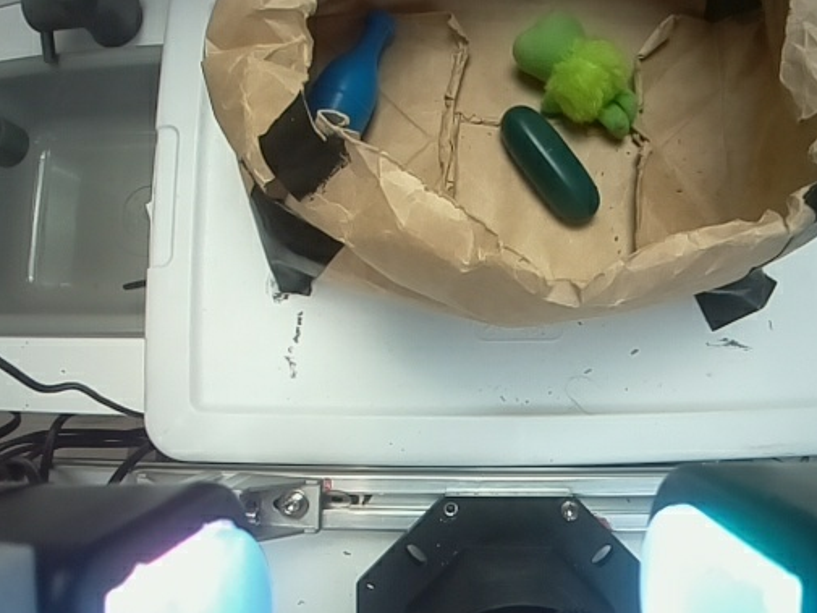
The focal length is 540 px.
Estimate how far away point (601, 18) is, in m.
0.293
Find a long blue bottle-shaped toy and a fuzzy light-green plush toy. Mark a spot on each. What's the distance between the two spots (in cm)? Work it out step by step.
Long blue bottle-shaped toy: pixel (347, 86), depth ~ 27.0 cm
Fuzzy light-green plush toy: pixel (583, 70), depth ~ 26.4 cm
Gap across the image ~ 12.0 cm
Depth gap = 27.0 - 26.4 = 0.6 cm
Distance = sqrt(gap across the image**2 + depth gap**2) = sqrt(12.0**2 + 0.6**2) = 12.0 cm
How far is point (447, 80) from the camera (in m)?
0.296
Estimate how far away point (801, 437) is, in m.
0.276
